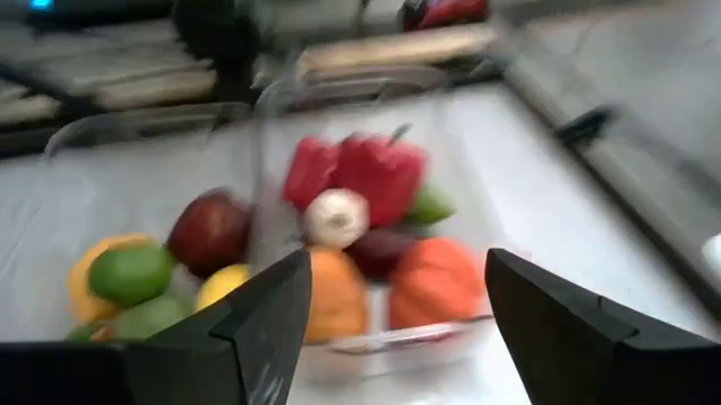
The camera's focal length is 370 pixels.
Operator: Which is farther from the spot the photo was taken from, the surface at [453, 207] or the surface at [469, 110]?
Robot: the surface at [469, 110]
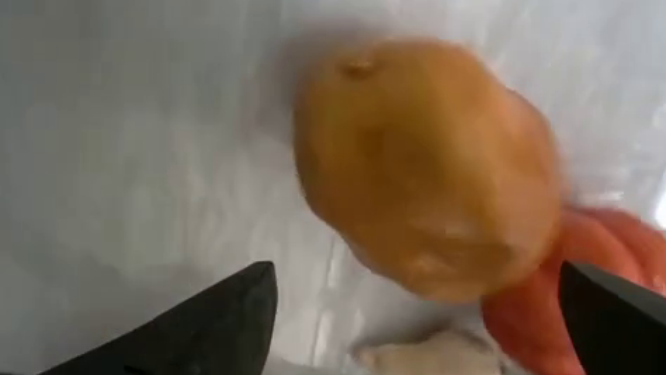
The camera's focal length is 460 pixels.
Operator: Which is farther from the spot the photo was taken from, the surface at [663, 202] or the surface at [336, 48]?
Robot: the surface at [663, 202]
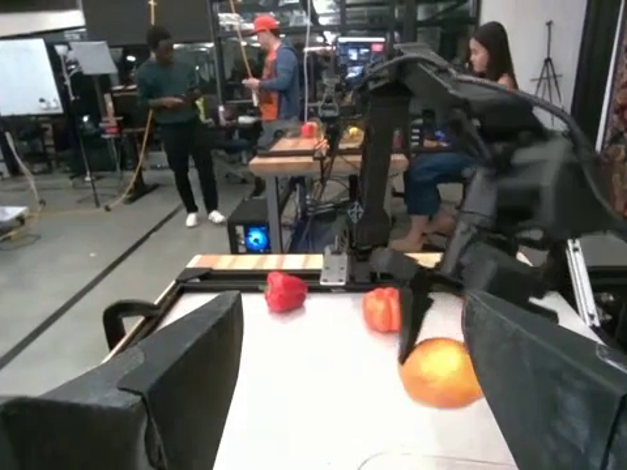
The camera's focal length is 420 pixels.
Operator: Which is farther from the spot the photo was taken from, the surface at [597, 179] or the surface at [371, 411]?
Robot: the surface at [371, 411]
